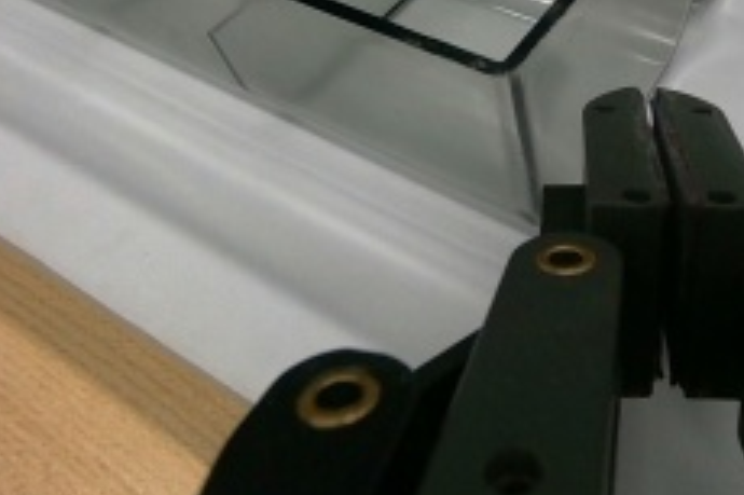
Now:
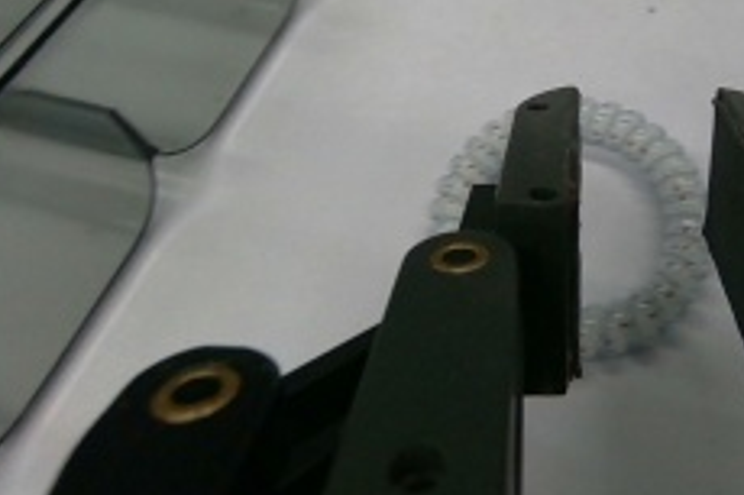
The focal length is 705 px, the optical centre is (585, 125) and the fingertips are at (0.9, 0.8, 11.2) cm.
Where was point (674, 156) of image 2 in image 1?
out of view
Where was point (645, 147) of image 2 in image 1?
out of view
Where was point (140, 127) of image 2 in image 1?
out of view
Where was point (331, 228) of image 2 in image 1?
out of view
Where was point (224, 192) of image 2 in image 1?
[732, 45]
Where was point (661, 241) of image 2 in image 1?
out of view
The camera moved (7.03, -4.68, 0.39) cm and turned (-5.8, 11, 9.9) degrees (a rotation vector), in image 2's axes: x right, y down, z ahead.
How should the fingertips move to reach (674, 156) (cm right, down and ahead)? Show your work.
Same point in image 1: out of view, so can't triangulate
Depth by eye ≈ 13.5 cm
Right of the camera = (x - centre x) * depth / focal length = (674 - 585) * 13.5 / 705 = 1.7 cm
Down from the camera = (y - centre y) * depth / focal length = (156 - 125) * 13.5 / 705 = 0.6 cm
From the fingertips = (right, down, depth) - fingertips = (1.7, 0.6, 13.5) - (0.9, 0.8, 11.2) = (0.8, -0.2, 2.3) cm
Is that point where the fingertips would close? no
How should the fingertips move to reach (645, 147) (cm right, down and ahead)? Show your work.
Same point in image 1: out of view, so can't triangulate
Depth by eye ≈ 13.7 cm
Right of the camera = (x - centre x) * depth / focal length = (645 - 585) * 13.7 / 705 = 1.2 cm
Down from the camera = (y - centre y) * depth / focal length = (147 - 125) * 13.7 / 705 = 0.4 cm
From the fingertips = (right, down, depth) - fingertips = (1.2, 0.4, 13.7) - (0.9, 0.8, 11.2) = (0.3, -0.4, 2.5) cm
Is that point where the fingertips would close? no
